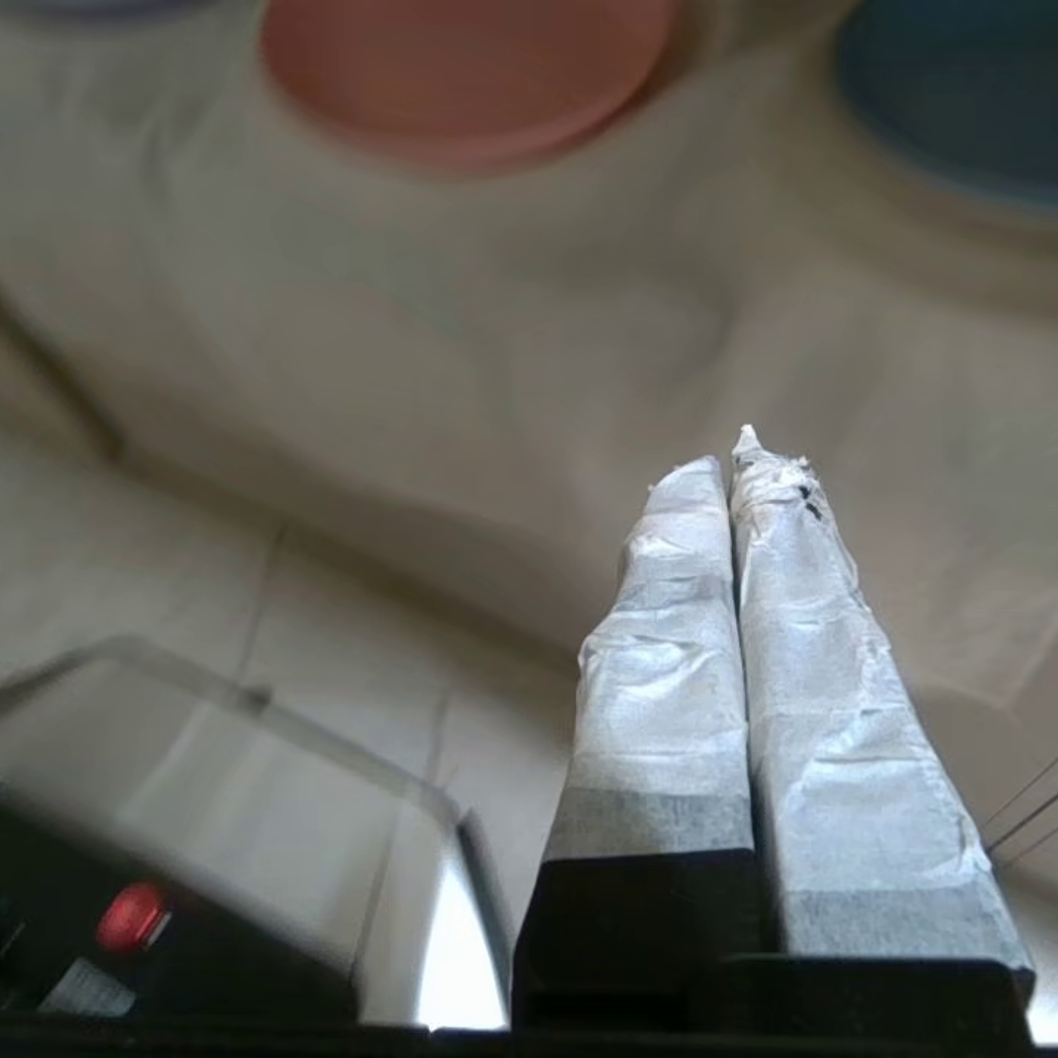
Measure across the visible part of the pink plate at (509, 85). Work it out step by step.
True span ~ 17.0 cm
Edge pixels: (279, 85), (641, 85)
Span in pixels = 641 - 279 = 362 px
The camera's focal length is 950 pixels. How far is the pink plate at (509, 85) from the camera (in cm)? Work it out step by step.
Depth = focal length * true span / span in pixels = 950 * 17.0 / 362 = 44.6 cm
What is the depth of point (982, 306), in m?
0.348
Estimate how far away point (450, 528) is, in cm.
66.7
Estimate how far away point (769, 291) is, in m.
0.380
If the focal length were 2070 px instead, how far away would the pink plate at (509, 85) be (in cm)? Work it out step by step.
Depth = focal length * true span / span in pixels = 2070 * 17.0 / 362 = 97.2 cm
